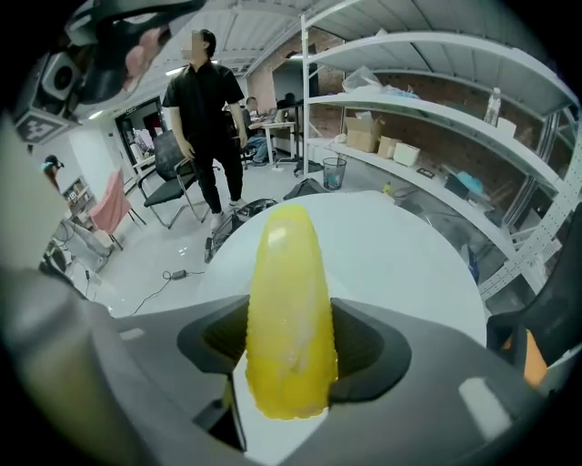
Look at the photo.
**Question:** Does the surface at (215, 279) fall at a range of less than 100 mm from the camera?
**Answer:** nope

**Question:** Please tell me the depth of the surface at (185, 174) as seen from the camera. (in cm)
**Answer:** 120.5

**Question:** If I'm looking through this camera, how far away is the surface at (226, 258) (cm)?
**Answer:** 19.9

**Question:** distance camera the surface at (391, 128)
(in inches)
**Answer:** 40.0

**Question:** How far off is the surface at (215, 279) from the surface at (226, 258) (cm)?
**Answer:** 3.8

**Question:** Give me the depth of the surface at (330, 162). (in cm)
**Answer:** 125.2

